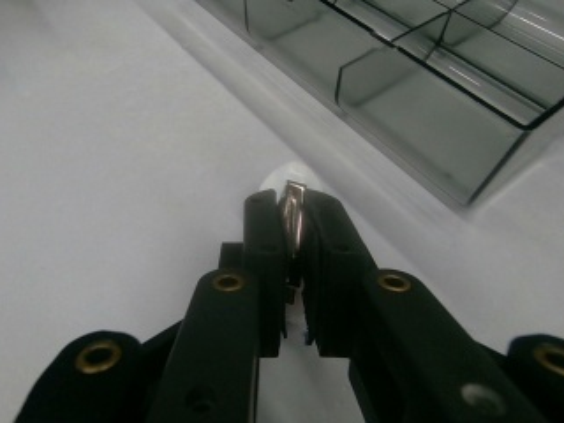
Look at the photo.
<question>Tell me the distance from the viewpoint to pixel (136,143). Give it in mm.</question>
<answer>About 150 mm</answer>
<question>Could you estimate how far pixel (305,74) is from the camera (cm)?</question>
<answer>About 17.2 cm</answer>
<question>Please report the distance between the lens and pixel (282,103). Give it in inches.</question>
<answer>About 6.4 in</answer>
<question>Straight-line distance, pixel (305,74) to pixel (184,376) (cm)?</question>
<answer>About 15.0 cm</answer>
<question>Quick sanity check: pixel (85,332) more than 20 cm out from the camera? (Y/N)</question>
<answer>N</answer>
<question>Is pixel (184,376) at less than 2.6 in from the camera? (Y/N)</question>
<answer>Y</answer>
